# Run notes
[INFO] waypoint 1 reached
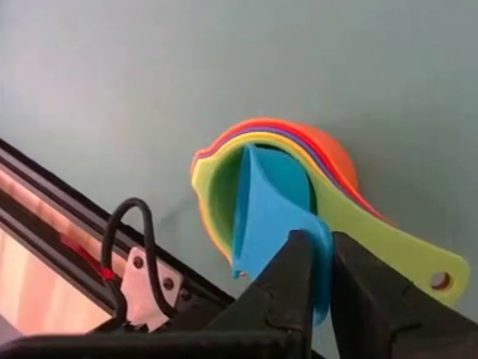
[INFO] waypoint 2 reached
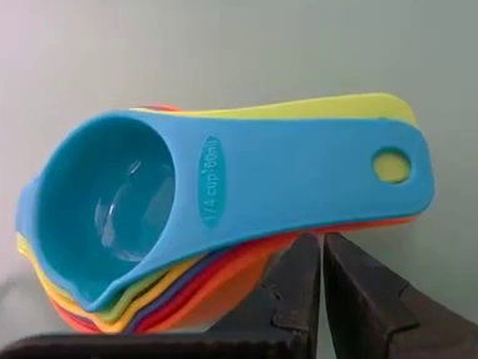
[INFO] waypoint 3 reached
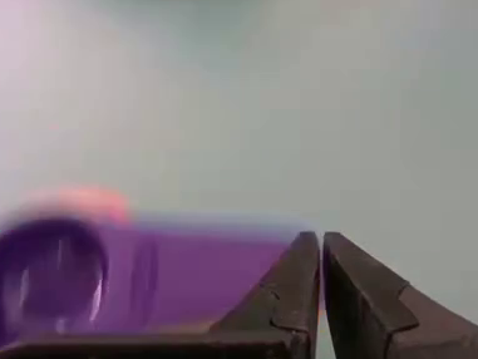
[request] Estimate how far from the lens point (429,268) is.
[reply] 0.201 m.
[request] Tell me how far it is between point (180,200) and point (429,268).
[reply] 0.139 m.
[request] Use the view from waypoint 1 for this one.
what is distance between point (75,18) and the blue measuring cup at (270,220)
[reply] 0.295 m.
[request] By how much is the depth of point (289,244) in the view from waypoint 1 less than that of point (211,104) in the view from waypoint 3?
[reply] 0.164 m.
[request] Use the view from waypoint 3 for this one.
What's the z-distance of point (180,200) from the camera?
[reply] 0.233 m.
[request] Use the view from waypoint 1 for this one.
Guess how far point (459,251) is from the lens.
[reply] 0.210 m.
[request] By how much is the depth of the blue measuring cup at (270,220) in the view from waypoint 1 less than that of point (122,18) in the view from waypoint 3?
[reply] 0.180 m.
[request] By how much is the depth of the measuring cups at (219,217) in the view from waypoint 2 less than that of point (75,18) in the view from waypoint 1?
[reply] 0.216 m.
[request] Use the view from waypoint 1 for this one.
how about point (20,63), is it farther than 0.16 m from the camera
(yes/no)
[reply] Yes.
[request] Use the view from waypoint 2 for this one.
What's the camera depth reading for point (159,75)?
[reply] 0.239 m.
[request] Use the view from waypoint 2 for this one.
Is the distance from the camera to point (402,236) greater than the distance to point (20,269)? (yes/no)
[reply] No.
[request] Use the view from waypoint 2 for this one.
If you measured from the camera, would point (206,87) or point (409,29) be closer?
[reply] Point (409,29).
